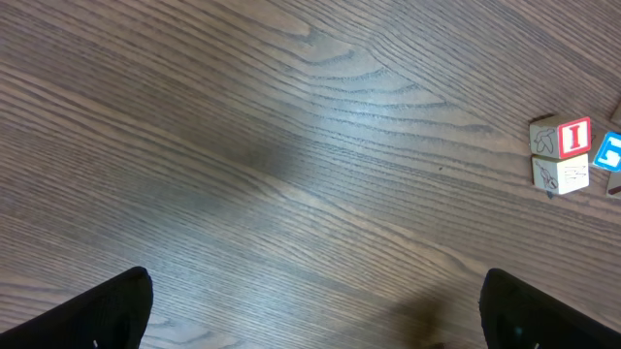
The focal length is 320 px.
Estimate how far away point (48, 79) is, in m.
0.229
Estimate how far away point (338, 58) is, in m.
0.255
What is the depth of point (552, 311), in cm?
6.7
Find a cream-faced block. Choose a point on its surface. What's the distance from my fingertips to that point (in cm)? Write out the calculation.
Where the fingertips would meet: pixel (308, 286), depth: about 9.5 cm
Cream-faced block: pixel (559, 174), depth: about 27.3 cm
Ahead = object depth - fingertip depth = 27.3 - 9.5 = 17.8 cm
Right of the fingertips: about 21.8 cm
Down from the fingertips: about -3.4 cm
Distance = sqrt(ahead^2 + right^2 + down^2) = sqrt(17.8^2 + 21.8^2 + (-3.4)^2) = 28.3 cm
